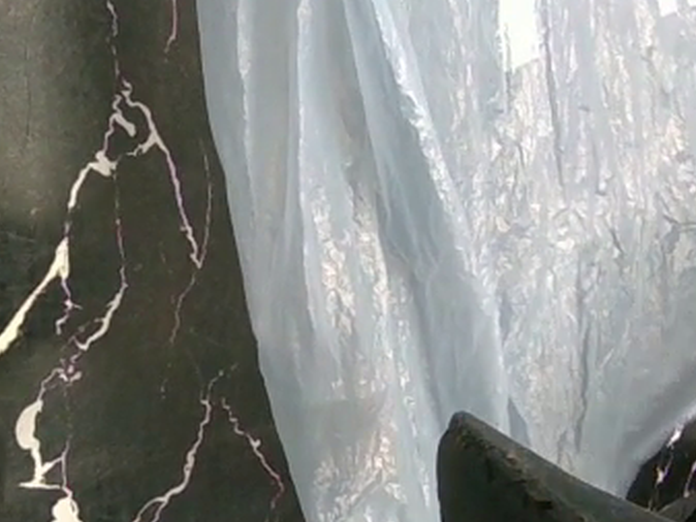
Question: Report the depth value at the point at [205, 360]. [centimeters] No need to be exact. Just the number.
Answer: 19

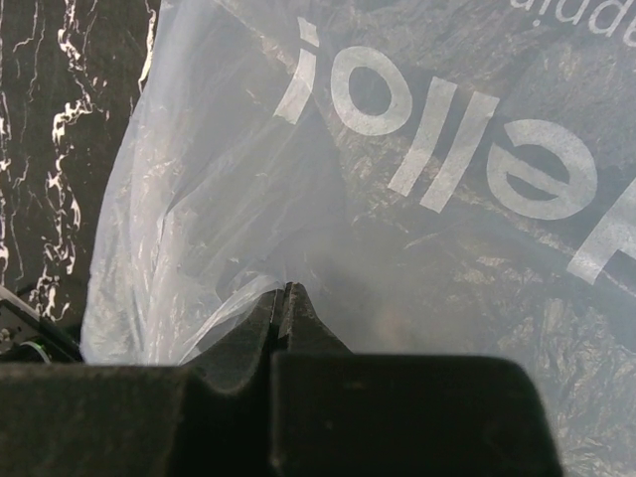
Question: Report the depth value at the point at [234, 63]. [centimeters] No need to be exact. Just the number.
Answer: 26

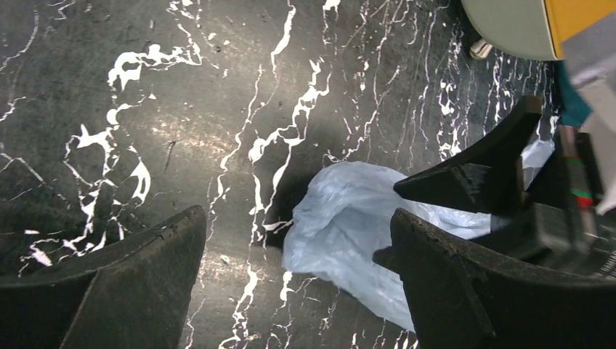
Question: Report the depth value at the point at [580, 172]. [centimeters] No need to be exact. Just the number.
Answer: 15

